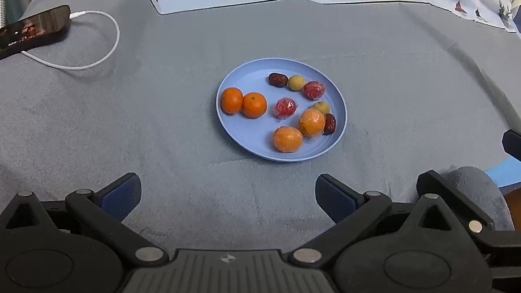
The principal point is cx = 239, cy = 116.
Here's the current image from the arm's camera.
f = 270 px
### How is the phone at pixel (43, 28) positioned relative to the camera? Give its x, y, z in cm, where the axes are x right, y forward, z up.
(-23.8, 27.2, 10.4)

